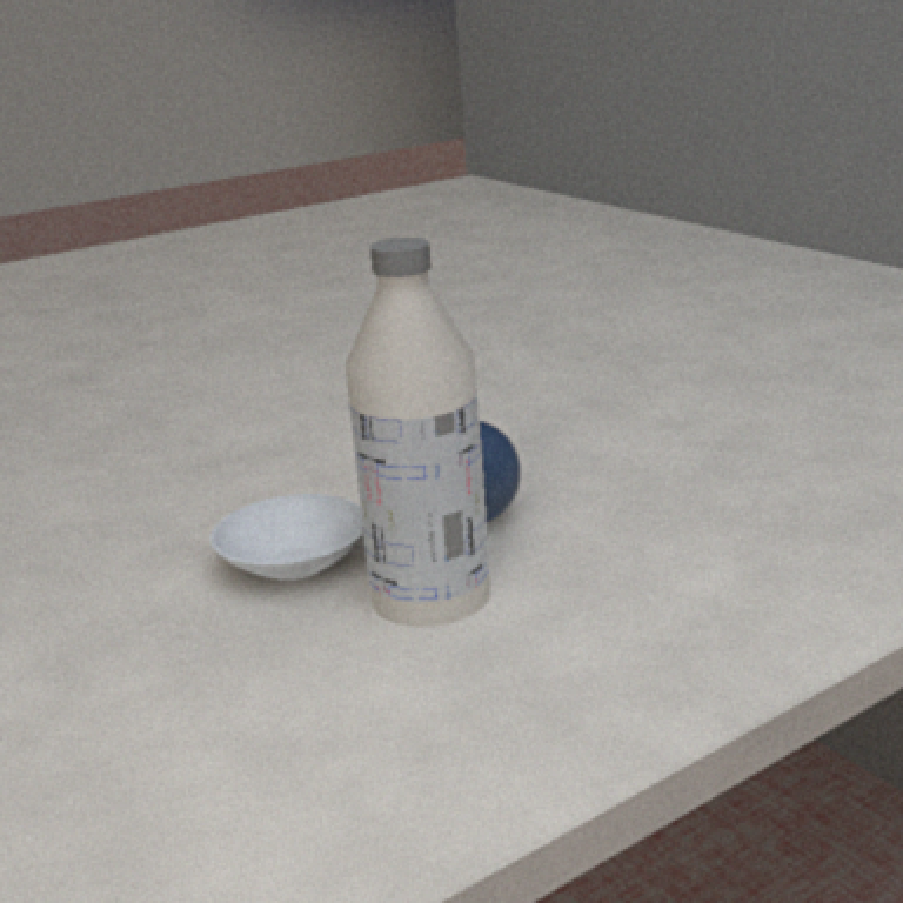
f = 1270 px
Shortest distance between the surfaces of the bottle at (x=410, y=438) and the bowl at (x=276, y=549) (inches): 0.6
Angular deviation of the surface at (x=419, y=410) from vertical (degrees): 0
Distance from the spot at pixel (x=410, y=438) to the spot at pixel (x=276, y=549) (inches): 6.8
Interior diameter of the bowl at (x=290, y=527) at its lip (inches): 3.4
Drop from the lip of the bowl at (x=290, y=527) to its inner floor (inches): 0.9
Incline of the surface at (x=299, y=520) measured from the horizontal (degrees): 41
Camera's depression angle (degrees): 23
